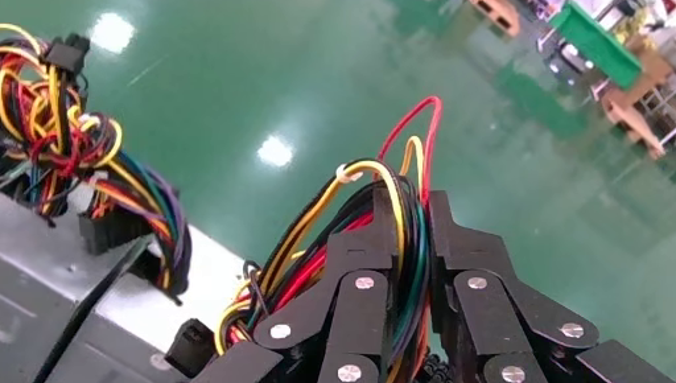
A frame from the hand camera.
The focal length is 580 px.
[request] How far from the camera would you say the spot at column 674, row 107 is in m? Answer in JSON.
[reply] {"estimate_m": 5.044}
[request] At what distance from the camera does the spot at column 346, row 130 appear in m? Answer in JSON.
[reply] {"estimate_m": 2.297}
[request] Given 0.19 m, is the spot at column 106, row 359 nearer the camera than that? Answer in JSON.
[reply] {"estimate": false}
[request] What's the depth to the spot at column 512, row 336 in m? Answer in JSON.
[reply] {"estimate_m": 0.095}
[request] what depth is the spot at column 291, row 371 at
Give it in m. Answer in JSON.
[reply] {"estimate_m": 0.097}
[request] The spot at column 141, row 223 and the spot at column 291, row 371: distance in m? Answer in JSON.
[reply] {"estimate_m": 0.229}
